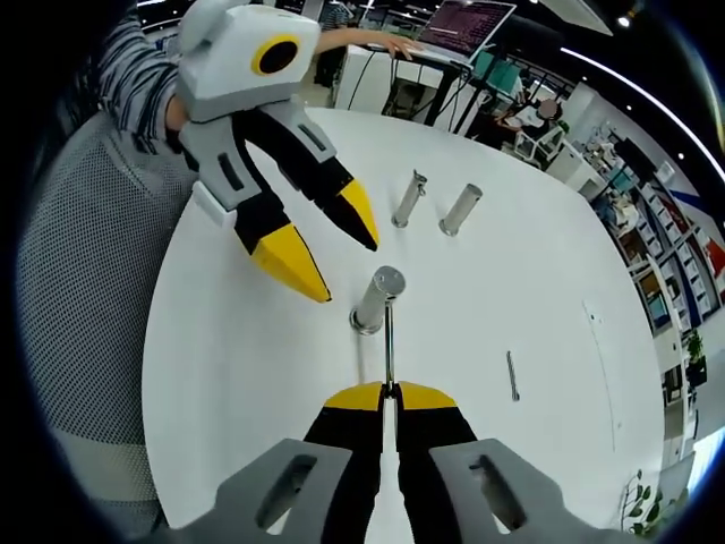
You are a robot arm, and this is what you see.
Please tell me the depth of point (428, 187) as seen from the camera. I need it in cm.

about 31.2 cm

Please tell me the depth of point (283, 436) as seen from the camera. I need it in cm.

about 12.7 cm

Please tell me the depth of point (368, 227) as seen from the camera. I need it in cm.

about 15.1 cm

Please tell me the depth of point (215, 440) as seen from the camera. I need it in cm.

about 10.9 cm

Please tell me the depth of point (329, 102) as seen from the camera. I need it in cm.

about 210.8 cm

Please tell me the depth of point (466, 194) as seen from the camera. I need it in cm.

about 22.8 cm

